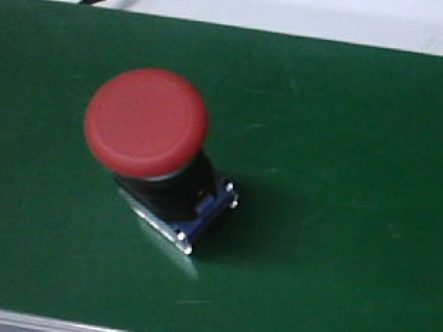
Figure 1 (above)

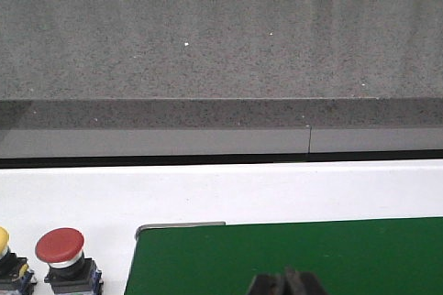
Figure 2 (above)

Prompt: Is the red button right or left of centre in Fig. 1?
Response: left

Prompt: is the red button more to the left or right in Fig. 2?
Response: left

